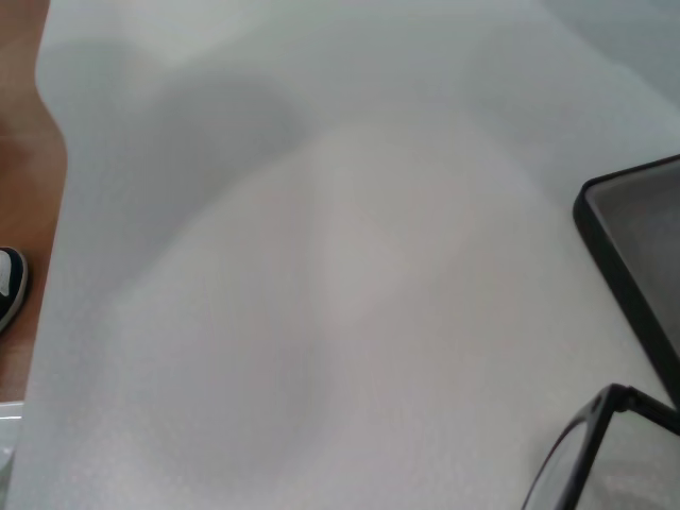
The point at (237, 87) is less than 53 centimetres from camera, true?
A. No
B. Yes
B.
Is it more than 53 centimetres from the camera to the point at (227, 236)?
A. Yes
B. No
B.
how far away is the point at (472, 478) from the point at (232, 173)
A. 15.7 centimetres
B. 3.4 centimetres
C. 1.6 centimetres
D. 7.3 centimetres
A.
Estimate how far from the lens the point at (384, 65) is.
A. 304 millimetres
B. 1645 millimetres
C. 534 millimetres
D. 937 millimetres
A.
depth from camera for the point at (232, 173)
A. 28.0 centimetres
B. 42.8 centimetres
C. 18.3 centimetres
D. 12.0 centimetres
A.
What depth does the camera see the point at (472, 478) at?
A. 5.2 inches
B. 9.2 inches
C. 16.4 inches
B.
